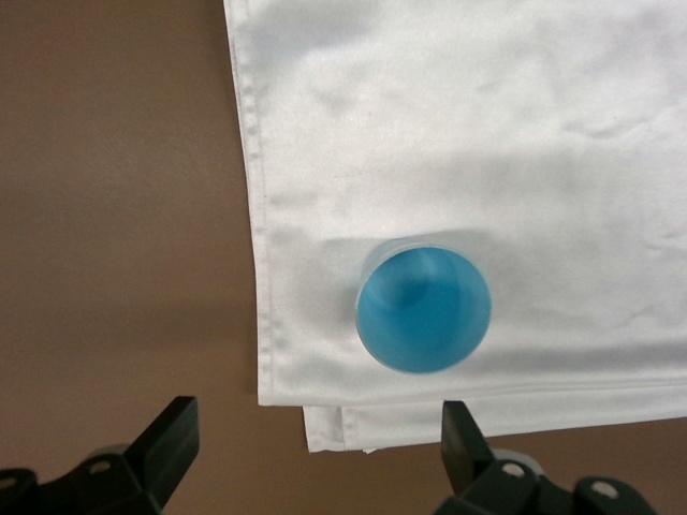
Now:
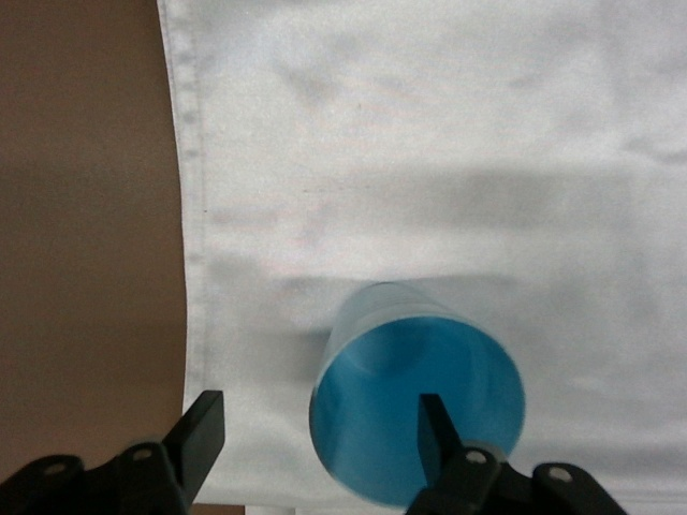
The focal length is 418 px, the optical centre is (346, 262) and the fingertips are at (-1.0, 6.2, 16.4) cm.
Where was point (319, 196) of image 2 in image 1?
[345, 180]
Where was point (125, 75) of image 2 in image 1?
[204, 105]
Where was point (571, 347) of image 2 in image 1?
[536, 278]
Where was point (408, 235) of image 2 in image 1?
[410, 203]
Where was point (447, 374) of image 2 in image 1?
[442, 303]
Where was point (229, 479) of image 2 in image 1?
[294, 386]
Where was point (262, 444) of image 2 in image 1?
[316, 362]
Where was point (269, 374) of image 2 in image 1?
[318, 311]
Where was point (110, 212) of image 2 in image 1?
[196, 202]
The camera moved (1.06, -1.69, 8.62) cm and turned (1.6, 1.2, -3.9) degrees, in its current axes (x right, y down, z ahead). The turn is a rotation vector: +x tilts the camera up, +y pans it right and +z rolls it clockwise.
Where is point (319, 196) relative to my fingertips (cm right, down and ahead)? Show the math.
Same point in image 1: (345, 180)
Lens distortion: small
With the camera's turn undone = (345, 180) rotated by (-1.6, -1.2, 3.9) degrees = (341, 192)
Shift in x = 341 - 319 = 22 px
Pixels from centre = 341 - 346 = -5 px
Depth = (focal length * move right - pixels from centre * move ahead) / shift = (418 * 1.06 - (-5) * 8.62) / 22 = (443.08 - (-43.1)) / 22 = 486.18 / 22 = 22.1 cm
Right of the camera = (x - centre x) * depth / focal length = (319 - 346) * 22.1 / 418 = -1.4 cm
Down from the camera = (y - centre y) * depth / focal length = (196 - 262) * 22.1 / 418 = -3.5 cm
Offset = (right, down, depth) - fingertips = (-1.4, -3.5, 22.1) - (-1.0, 6.2, 16.4) = (-0.4, -9.7, 5.7) cm
If I closed now, would that point be between the fingertips? no
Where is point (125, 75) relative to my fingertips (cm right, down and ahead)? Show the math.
Same point in image 1: (204, 105)
Lens distortion: small
With the camera's turn undone = (204, 105) rotated by (-1.6, -1.2, 3.9) degrees = (206, 108)
Shift in x = 206 - 125 = 81 px
Pixels from centre = 206 - 346 = -140 px
Depth = (focal length * move right - pixels from centre * move ahead) / shift = (418 * 1.06 - (-140) * 8.62) / 81 = (443.08 - (-1206.8)) / 81 = 1649.88 / 81 = 20.4 cm
Right of the camera ≈ -11.0 cm
Down from the camera ≈ -9.2 cm
Offset = (right, down, depth) - fingertips = (-11.0, -9.2, 20.4) - (-1.0, 6.2, 16.4) = (-10.0, -15.4, 4.0) cm
If I closed now, would that point be between the fingertips? no
